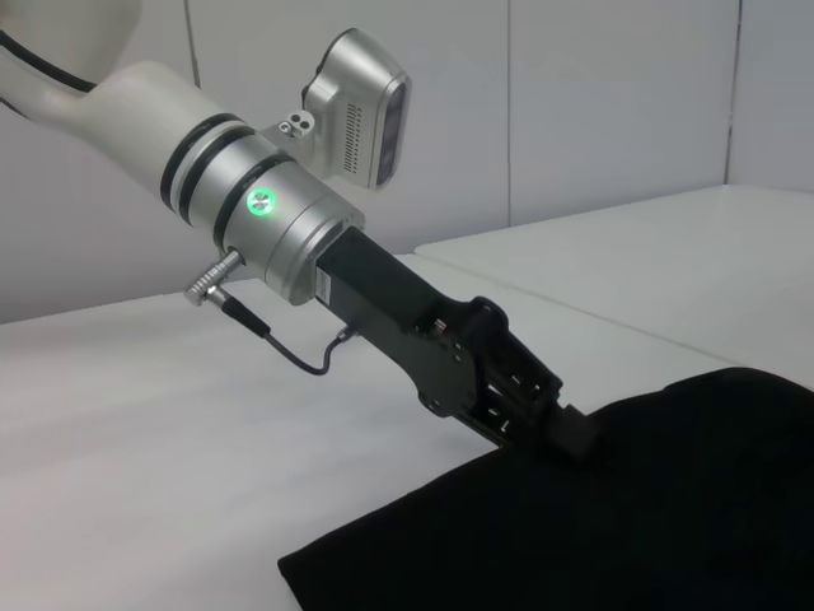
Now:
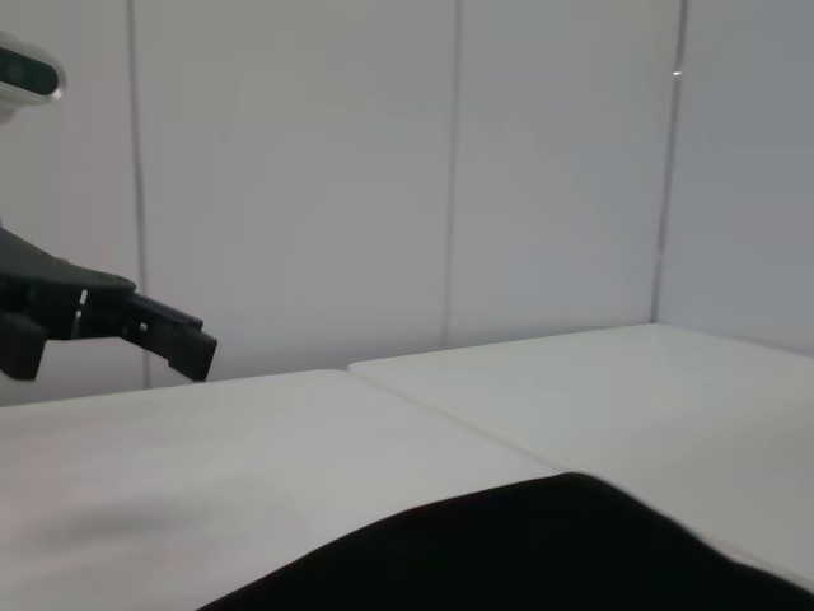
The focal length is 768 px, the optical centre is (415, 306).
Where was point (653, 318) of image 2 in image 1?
[725, 180]
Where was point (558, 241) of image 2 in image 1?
[622, 105]
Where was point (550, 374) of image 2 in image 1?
[619, 242]
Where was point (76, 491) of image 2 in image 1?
[177, 373]
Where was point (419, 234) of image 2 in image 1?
[476, 110]
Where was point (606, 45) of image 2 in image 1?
out of view
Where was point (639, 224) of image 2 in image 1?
[707, 80]
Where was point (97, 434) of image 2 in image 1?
[187, 324]
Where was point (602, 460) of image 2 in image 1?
[678, 316]
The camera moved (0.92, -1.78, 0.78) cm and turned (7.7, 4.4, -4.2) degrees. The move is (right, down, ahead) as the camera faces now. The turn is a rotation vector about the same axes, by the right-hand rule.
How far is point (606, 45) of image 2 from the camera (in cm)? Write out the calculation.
Same point in image 1: out of view, so can't triangulate
Depth by eye ~ 111.2 cm
